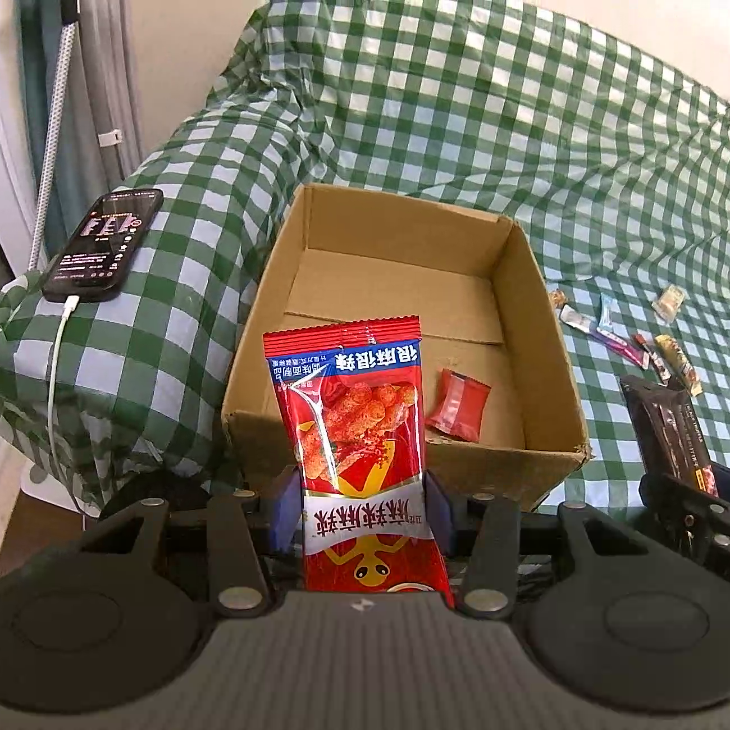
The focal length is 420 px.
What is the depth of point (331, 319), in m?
0.480
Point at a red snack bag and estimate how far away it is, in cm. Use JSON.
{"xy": [355, 415], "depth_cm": 15.3}
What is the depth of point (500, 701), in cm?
3.7
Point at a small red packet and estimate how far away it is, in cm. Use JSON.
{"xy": [459, 404], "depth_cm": 40.7}
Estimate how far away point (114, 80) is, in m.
0.646
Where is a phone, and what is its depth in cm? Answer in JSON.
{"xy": [105, 241], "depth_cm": 30.4}
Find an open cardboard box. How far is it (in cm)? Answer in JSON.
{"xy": [540, 315], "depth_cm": 41.2}
